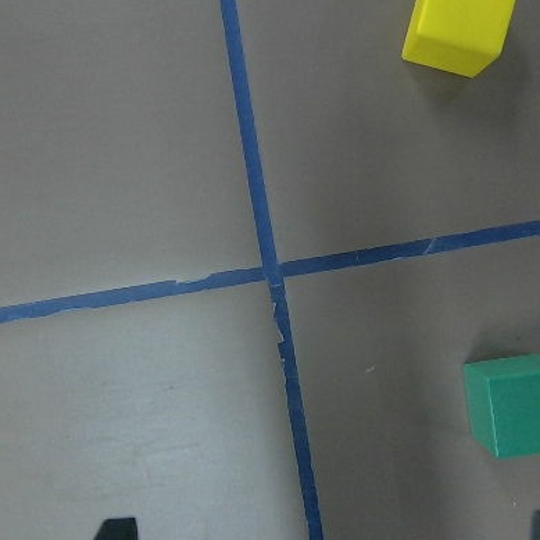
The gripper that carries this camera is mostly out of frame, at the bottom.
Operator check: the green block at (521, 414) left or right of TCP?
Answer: right
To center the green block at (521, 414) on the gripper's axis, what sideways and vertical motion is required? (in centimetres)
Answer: right by 12.4 and down by 3.3
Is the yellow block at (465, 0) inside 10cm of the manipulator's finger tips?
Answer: No.
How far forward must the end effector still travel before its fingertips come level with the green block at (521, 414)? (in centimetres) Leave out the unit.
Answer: 20.8
